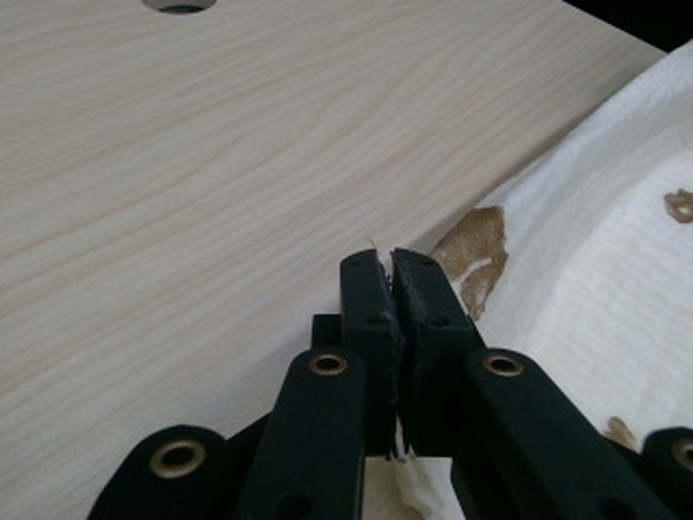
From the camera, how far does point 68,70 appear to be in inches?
9.94

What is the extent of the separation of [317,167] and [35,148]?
0.13 m

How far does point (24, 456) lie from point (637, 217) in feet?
0.89

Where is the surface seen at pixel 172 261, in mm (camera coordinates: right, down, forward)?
(-70, 0, 189)

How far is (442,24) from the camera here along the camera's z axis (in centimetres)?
33.0

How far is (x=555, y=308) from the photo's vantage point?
0.636 ft

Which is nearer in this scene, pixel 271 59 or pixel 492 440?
pixel 492 440

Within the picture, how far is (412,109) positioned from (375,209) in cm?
8.3

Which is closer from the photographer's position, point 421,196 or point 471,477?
point 471,477

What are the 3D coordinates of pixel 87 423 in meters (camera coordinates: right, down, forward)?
(-0.083, 0.053, 0.149)

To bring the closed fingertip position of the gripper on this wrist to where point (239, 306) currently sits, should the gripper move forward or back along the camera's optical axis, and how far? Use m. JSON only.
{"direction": "forward", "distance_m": 0.068}

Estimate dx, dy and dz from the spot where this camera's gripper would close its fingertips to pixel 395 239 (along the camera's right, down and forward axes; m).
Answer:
(0.012, -0.016, 0.096)

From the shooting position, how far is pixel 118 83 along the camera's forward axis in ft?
0.82

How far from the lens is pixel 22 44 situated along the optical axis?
0.26 metres

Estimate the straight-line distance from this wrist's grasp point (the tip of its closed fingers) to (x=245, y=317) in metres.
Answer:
0.08

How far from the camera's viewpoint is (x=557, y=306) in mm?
195

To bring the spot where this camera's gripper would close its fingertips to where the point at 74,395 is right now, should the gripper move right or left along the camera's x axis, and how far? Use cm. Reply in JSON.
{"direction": "left", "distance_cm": 10.0}

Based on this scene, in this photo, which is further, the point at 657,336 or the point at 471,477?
the point at 657,336

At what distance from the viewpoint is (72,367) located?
15.9 cm

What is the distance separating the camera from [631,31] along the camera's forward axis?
14.81 inches

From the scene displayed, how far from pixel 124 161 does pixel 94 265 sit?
60 millimetres

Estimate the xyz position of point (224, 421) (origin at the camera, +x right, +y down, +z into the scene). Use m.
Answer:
(-0.040, 0.053, 0.155)

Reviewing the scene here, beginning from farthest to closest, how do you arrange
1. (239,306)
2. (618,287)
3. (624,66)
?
(624,66) → (618,287) → (239,306)

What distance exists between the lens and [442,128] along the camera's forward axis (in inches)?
10.21

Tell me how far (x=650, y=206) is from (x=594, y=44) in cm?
16.8

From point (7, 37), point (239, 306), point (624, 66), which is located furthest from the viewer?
point (624, 66)

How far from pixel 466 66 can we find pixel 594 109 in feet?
0.27
